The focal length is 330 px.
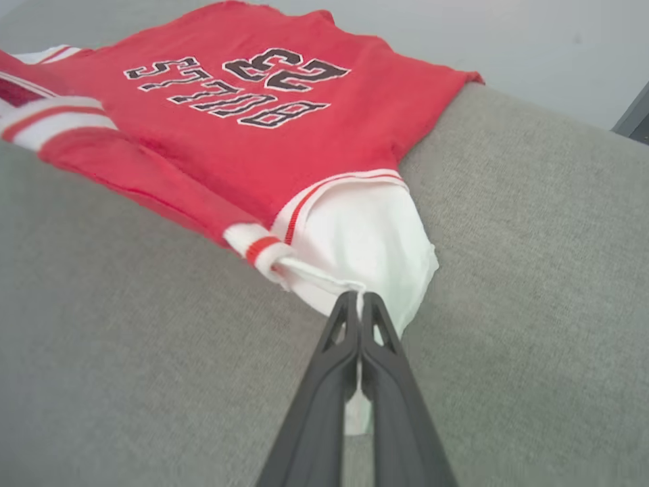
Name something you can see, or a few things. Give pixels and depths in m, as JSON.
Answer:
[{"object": "garment", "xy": [261, 128], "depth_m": 0.249}]

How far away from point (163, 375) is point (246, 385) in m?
0.054

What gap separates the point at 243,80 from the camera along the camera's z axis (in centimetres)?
29.1

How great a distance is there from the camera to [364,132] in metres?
0.245

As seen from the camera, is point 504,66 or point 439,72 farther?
point 504,66

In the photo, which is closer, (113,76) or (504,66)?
(113,76)

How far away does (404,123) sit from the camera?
0.853 feet

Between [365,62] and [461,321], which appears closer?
[461,321]

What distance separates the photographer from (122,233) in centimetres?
25.8

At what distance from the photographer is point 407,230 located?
0.203 meters

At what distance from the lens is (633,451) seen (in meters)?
0.164

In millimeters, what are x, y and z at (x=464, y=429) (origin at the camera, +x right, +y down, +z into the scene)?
(78, 104, 179)

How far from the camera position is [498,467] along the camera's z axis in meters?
0.171

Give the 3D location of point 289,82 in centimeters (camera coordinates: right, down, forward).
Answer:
(-2.9, -13.6, 28.5)

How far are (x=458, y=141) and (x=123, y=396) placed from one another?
0.978 ft

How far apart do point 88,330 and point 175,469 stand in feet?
0.357

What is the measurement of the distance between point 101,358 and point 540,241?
30.3 centimetres

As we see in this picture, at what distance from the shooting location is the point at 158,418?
20.6 centimetres
